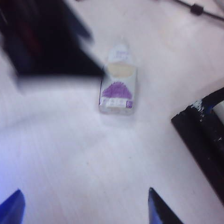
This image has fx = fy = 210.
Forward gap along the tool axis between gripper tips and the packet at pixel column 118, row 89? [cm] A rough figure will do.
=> 22 cm.
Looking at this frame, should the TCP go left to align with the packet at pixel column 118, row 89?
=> No.
